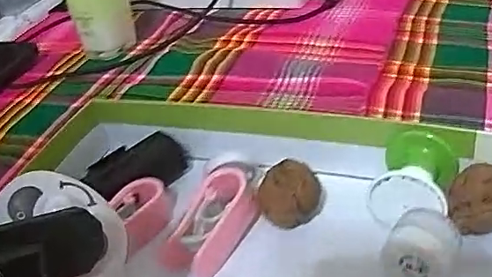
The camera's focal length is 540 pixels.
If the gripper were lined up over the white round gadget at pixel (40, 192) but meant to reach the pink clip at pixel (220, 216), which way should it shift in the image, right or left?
right
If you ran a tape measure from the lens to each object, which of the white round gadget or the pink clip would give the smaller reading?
the white round gadget
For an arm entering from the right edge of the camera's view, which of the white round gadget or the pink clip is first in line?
the pink clip
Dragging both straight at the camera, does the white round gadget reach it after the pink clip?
no
